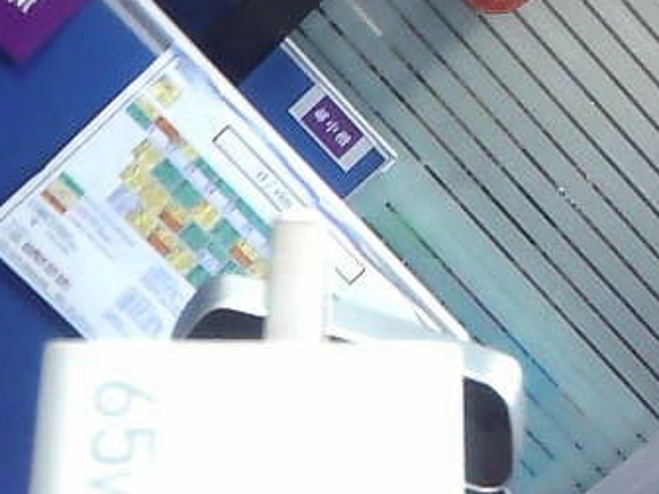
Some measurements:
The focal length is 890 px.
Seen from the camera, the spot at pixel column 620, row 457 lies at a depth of 6 ft.
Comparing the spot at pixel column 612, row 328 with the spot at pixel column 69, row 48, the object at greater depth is the spot at pixel column 612, row 328.
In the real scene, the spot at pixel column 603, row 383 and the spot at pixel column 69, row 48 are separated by 5 ft, point to point.
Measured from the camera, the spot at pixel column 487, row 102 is 6 ft away.
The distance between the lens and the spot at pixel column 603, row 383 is 6 ft.
